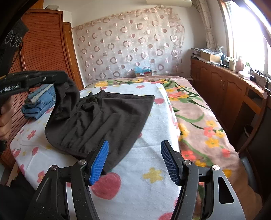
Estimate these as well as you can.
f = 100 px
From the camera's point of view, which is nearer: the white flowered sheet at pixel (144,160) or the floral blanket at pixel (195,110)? the white flowered sheet
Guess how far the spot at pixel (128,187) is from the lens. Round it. 0.12 m
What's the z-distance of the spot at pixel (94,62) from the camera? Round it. 2.22 m
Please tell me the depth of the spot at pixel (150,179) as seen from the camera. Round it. 0.12 m
